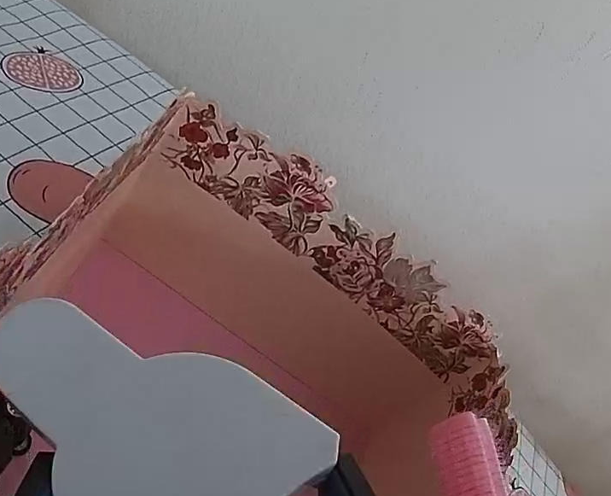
Point (213, 435) appears at a camera distance of 10.1 centimetres.
The camera is separated from point (435, 203) by 52.3 centimetres.
From the viewpoint of this photo, point (203, 13) is 50.4 centimetres away.
